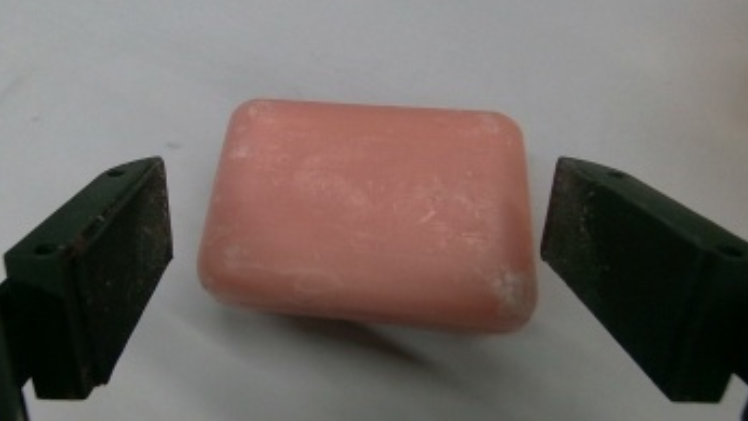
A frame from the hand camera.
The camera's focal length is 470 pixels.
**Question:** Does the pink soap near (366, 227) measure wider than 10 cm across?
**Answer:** No

